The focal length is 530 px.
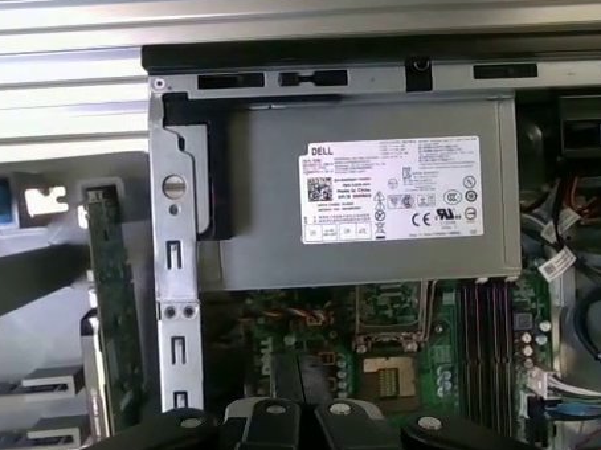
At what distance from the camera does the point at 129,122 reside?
0.37 m

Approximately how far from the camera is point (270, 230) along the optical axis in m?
0.22

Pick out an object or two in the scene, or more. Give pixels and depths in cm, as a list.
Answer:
- perforated steel case wall [176,283]: 20.4 cm

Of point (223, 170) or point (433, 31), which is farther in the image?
point (433, 31)

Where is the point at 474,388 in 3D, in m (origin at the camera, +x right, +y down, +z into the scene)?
(0.121, 0.114, 0.377)

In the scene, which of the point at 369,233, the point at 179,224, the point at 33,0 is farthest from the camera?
the point at 33,0

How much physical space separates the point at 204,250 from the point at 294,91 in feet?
0.25

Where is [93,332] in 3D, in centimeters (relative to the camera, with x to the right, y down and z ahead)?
(-11.9, 6.2, 29.3)

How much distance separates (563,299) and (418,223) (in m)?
0.22

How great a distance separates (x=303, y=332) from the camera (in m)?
0.37

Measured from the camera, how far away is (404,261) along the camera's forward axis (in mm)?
227

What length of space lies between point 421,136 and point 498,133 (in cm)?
3.3

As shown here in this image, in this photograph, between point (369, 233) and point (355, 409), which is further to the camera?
point (369, 233)

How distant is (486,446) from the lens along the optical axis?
10.1 cm

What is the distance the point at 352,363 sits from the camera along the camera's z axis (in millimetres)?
372

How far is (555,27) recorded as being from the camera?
1.255 feet

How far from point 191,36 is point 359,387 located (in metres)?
0.28

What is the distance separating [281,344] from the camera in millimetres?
367
